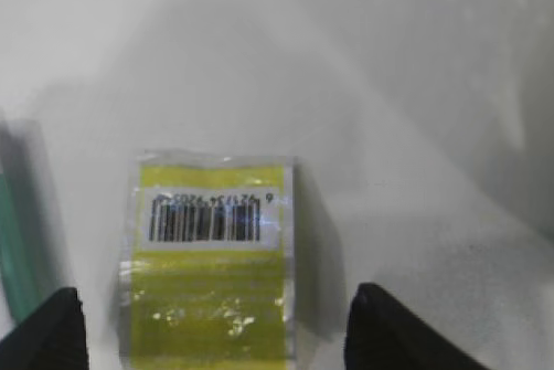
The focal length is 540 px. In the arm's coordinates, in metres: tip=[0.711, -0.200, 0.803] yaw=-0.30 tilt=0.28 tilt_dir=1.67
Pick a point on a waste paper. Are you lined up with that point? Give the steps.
Waste paper: at (211, 319)
Going straight down, the gripper lands at: (211, 301)
Error right in the image ≈ 0.001 m
Error up in the image ≈ -0.002 m
Image right, in the arm's axes = (cos(yaw), sin(yaw)) = (cos(-0.30), sin(-0.30)) = (0.955, -0.296)
Image up, in the arm's axes = (-sin(yaw), cos(yaw)) = (0.296, 0.955)
Move = error right × image right + error up × image up = 0.001 × (0.955, -0.296) + (-0.002) × (0.296, 0.955) = (0.000, -0.002) m
New position = tip + move = (0.711, -0.200) + (0.000, -0.002) = (0.711, -0.202) m
Distance to move = √(0.000² + (-0.002)²) = 0.002 m
Lined up (within 0.02 m)? 0.002 < 0.02, so yes
